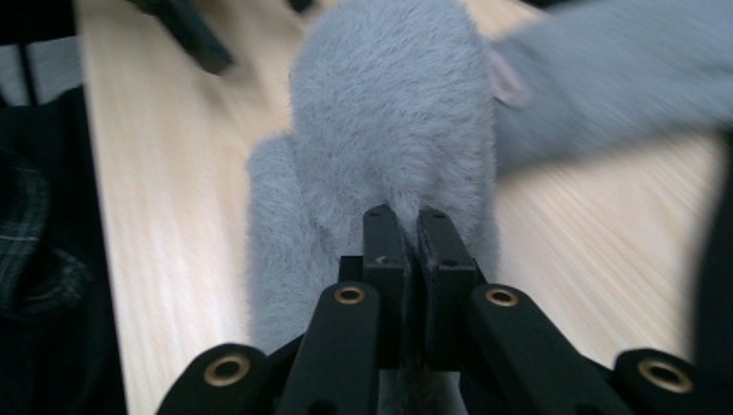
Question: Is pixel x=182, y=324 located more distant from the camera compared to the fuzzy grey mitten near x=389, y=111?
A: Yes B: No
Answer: A

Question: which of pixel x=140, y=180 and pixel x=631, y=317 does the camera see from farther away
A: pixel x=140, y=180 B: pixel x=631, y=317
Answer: A

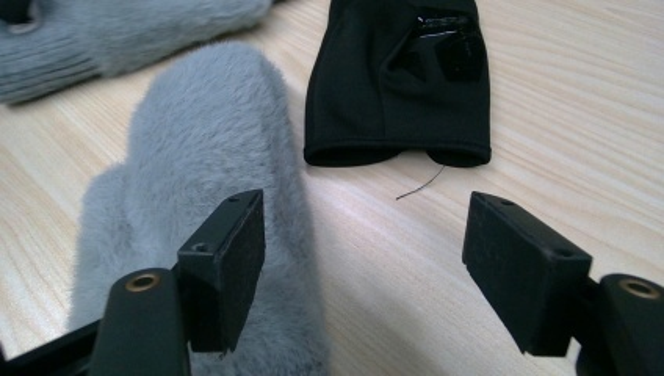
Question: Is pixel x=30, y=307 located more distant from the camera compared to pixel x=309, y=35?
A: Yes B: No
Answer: B

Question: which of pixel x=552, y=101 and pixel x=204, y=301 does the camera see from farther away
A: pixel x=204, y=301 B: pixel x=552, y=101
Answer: B

